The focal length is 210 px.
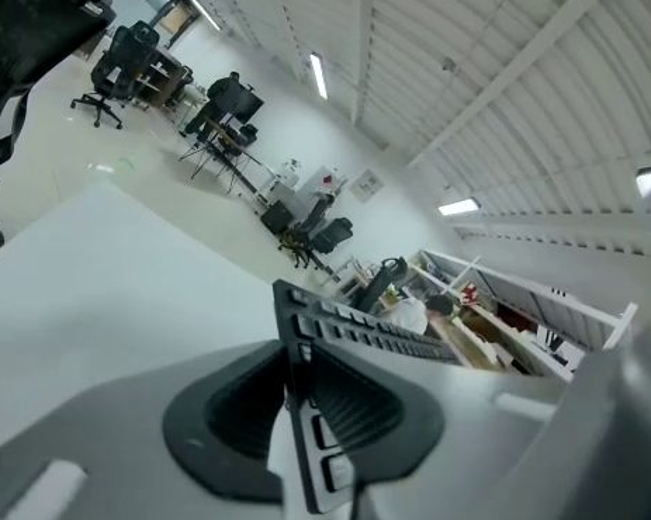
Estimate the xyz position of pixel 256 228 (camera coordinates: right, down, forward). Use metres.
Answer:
(-1.021, -0.468, 3.024)

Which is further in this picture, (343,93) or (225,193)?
(343,93)

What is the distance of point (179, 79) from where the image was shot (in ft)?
7.578

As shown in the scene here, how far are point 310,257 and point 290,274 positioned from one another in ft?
4.215

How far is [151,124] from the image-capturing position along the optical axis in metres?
2.213

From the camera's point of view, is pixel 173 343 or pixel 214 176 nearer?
pixel 173 343

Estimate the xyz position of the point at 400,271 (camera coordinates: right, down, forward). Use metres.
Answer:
(0.509, 0.085, 1.455)

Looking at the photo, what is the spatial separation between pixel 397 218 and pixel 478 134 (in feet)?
7.397

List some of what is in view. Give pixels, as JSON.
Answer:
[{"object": "keyboard", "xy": [359, 329]}]

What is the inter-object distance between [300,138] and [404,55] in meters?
2.715

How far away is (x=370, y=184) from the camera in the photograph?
407.3 cm

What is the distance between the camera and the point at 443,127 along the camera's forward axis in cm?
242.5

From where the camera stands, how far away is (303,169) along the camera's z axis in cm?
411.0

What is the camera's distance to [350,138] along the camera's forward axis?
13.166ft

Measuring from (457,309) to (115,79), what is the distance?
4.170 m

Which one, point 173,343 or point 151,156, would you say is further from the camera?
point 151,156

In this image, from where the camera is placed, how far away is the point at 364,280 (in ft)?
8.575

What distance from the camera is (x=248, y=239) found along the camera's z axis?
253.6 cm
